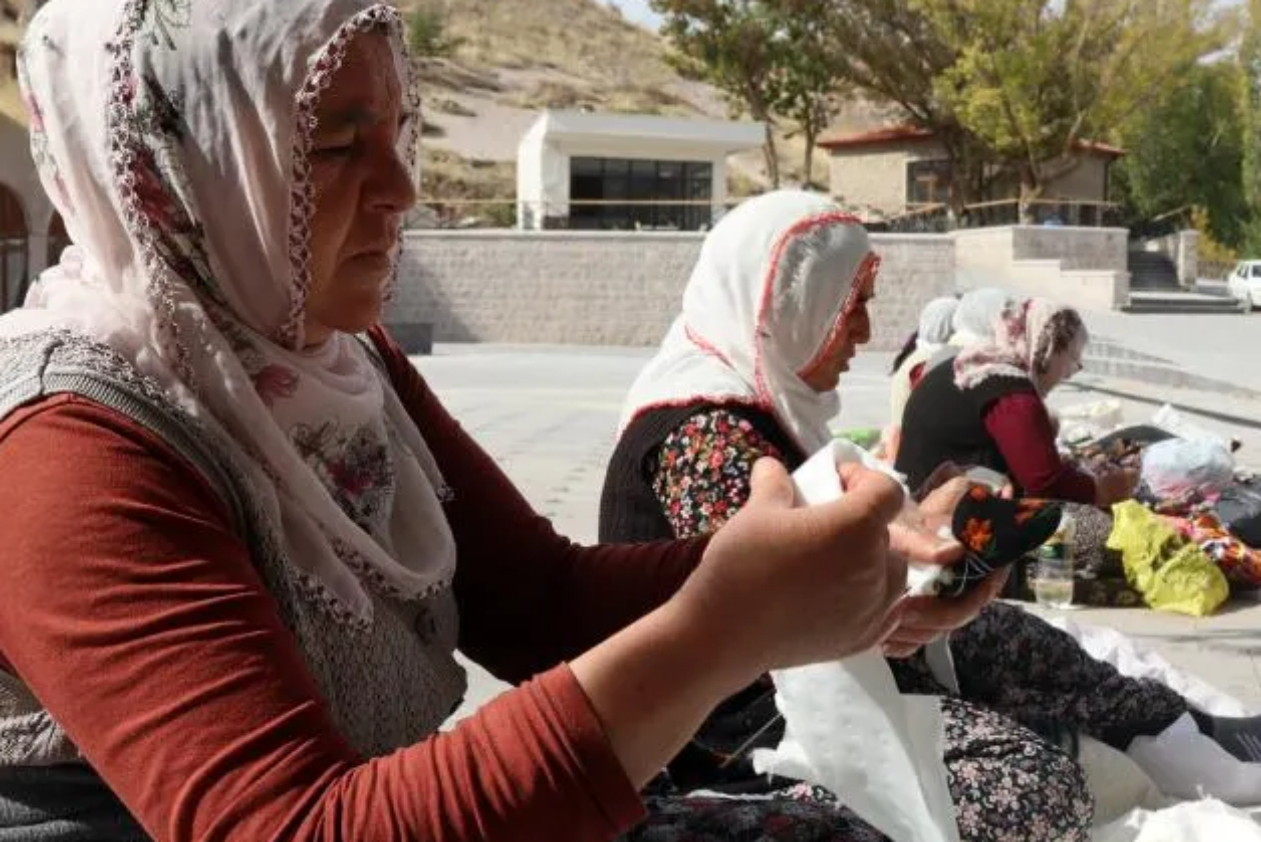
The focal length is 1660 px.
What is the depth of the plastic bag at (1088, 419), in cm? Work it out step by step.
Endpoints: (1057, 431), (1123, 414)
Actual size: about 30.7 cm
Apparent size = sqrt((1123 - 1057)^2 + (431 - 414)^2) = 68 px
Distance from the camera = focal length * actual size / apparent size = 1660 * 30.7 / 68 = 749.4 cm
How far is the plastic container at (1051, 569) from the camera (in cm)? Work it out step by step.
Endpoints: (1059, 528), (1056, 610)
Actual size: about 27.8 cm
Apparent size = sqrt((1059 - 1056)^2 + (610 - 528)^2) = 82 px
Distance from the camera = focal length * actual size / apparent size = 1660 * 27.8 / 82 = 562.8 cm
